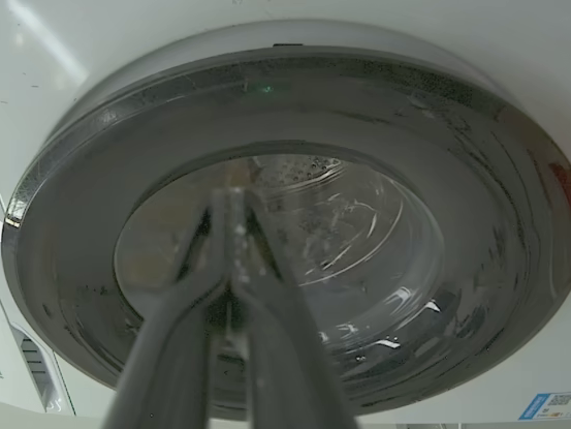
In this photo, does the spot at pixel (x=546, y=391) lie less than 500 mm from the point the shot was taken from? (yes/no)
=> no
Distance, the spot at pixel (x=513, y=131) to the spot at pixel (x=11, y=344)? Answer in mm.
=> It comes to 570 mm.
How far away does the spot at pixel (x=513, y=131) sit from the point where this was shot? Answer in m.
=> About 0.37 m from the camera.
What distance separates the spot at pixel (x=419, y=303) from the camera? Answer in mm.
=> Roughly 561 mm.
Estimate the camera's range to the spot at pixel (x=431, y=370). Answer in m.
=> The camera is 0.60 m from the spot at pixel (x=431, y=370).
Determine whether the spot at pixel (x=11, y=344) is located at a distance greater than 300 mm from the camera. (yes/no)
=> yes
